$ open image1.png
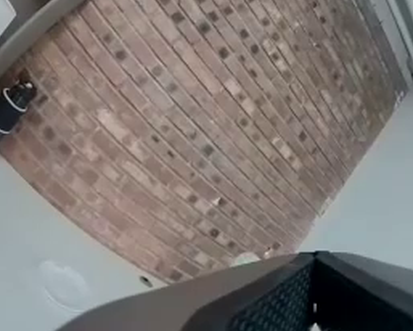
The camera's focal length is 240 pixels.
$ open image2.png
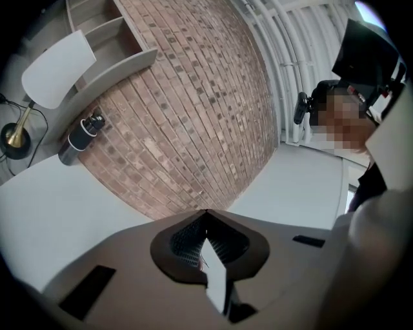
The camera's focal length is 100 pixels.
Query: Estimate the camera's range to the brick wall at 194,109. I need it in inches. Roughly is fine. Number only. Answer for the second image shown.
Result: 20
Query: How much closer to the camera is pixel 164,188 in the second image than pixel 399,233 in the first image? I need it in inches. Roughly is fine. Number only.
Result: 9
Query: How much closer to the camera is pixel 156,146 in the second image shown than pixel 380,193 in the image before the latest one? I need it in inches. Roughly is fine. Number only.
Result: 19
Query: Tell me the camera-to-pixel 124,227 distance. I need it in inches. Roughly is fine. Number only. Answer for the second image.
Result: 13
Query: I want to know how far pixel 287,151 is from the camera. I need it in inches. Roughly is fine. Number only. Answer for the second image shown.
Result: 46
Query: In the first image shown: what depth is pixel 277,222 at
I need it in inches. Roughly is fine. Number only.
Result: 43
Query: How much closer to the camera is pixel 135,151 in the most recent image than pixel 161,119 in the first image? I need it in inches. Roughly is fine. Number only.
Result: 17
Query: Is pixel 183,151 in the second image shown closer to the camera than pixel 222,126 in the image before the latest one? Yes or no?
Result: Yes.
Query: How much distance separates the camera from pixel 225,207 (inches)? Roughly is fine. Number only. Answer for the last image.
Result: 39
